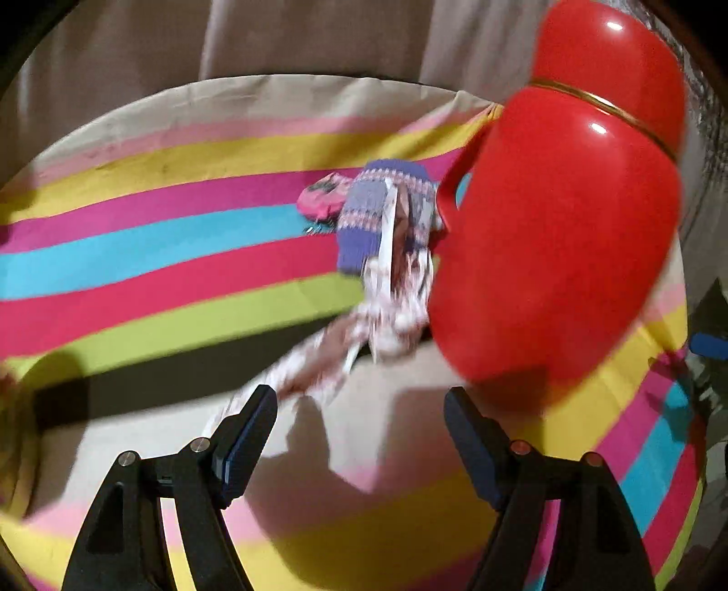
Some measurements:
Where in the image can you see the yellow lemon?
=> Not in frame.
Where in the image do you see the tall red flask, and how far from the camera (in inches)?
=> (559, 218), 3.3 inches
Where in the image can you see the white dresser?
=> Not in frame.
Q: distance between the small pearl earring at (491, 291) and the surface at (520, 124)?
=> No small pearl earring in this image.
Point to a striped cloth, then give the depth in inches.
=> (159, 254), 8.9 inches
